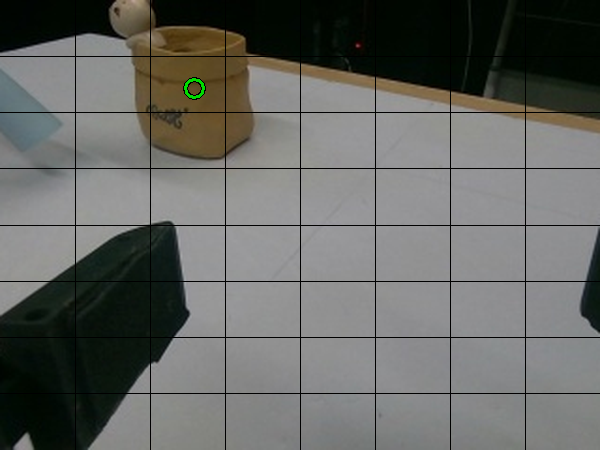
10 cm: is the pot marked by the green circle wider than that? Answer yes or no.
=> No
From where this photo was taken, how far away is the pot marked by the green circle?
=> 26.8 cm
